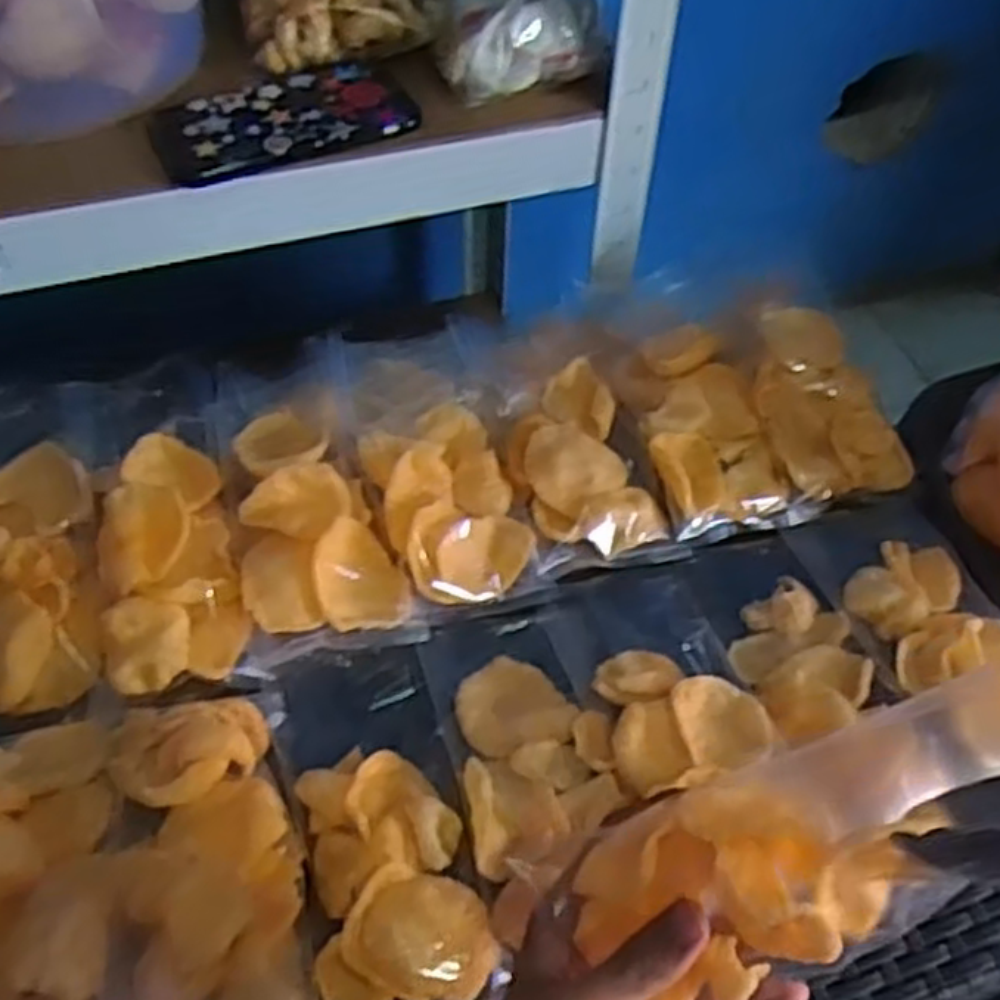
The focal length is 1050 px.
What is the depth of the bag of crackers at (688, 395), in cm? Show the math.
Edges: (665, 281), (712, 539)
Real size across the view ~ 16.5 cm
Size in the image = sqrt((712 - 665)**2 + (539 - 281)**2) = 262 px
Depth = focal length * real size / size in the image = 1050 * 16.5 / 262 = 66.1 cm
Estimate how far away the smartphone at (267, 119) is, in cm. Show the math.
Edges: (155, 153), (402, 89)
Real size across the view ~ 15.1 cm
Size in the image = sqrt((402 - 155)**2 + (153 - 89)**2) = 255 px
Depth = focal length * real size / size in the image = 1050 * 15.1 / 255 = 62.2 cm
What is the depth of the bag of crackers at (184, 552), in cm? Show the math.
Edges: (166, 416), (222, 681)
Real size across the view ~ 14.9 cm
Size in the image = sqrt((222 - 166)**2 + (681 - 416)**2) = 271 px
Depth = focal length * real size / size in the image = 1050 * 14.9 / 271 = 57.7 cm
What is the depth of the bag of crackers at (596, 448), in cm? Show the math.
Edges: (557, 344), (648, 564)
Real size across the view ~ 14.5 cm
Size in the image = sqrt((648 - 557)**2 + (564 - 344)**2) = 238 px
Depth = focal length * real size / size in the image = 1050 * 14.5 / 238 = 64.0 cm
